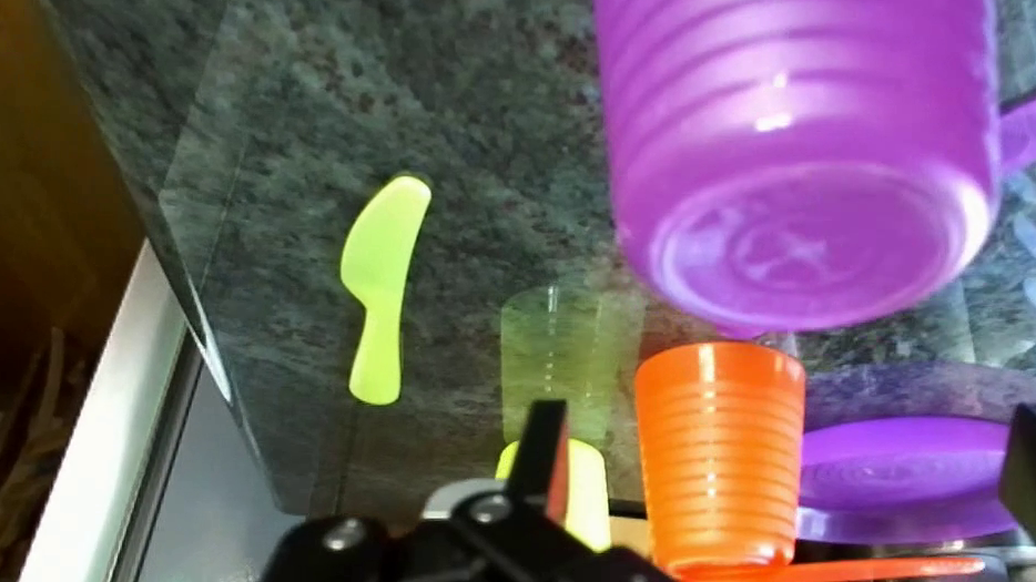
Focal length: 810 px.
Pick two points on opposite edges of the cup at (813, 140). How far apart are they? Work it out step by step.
Real size: about 5.7 cm
Opposite edges: (607, 140), (1001, 140)
Size in pixels = 1001 - 607 = 394 px
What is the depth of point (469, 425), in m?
0.431
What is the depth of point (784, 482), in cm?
33.5
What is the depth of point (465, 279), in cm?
29.8
